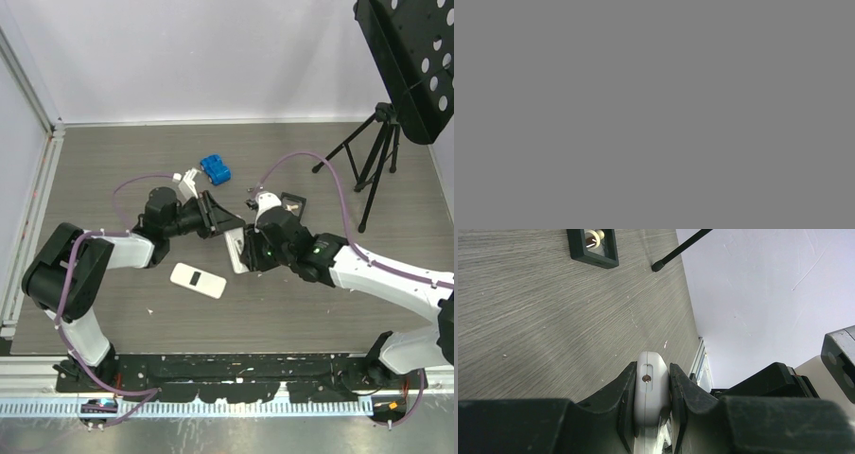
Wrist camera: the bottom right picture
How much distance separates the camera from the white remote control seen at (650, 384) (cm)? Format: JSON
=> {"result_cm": 11.2}
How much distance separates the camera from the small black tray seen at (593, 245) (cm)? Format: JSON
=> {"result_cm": 24.8}
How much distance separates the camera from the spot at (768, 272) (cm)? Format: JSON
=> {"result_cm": 60.1}
